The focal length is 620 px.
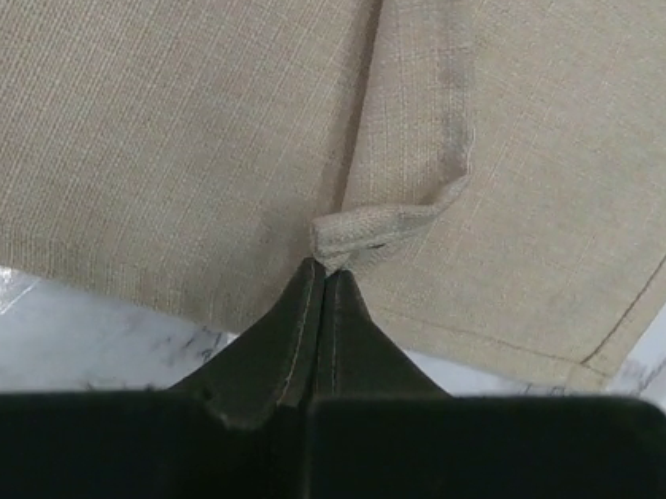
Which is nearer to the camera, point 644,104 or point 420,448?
point 420,448

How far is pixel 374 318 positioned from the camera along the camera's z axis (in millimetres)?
174

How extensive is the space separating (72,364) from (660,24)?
180 millimetres

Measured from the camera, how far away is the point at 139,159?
0.14 meters

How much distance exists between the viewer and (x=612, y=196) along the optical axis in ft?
0.59

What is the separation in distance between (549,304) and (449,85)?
0.08 metres

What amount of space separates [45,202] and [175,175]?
2.9cm

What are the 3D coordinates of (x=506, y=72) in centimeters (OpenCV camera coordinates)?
(4.5, -4.6, 15.7)

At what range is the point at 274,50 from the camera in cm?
14.2

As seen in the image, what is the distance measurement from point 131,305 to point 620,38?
0.15 metres

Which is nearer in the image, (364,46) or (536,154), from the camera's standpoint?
(364,46)

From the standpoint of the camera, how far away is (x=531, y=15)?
0.15m

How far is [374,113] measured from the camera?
0.496 ft

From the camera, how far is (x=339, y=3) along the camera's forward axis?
0.14m

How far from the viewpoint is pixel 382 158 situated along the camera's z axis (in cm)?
15.5

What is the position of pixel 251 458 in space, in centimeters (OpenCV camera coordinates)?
(-0.6, 1.5, 4.7)

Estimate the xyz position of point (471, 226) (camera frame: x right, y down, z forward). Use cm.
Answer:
(3.8, -0.6, 17.1)

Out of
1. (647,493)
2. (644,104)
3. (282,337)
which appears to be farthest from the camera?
(644,104)

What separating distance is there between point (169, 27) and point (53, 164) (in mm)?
40

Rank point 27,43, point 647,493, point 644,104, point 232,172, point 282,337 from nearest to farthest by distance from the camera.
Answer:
point 647,493
point 282,337
point 27,43
point 232,172
point 644,104

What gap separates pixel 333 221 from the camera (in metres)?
0.14

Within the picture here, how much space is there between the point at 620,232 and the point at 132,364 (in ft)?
0.47

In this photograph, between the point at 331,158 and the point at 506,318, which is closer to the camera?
the point at 331,158
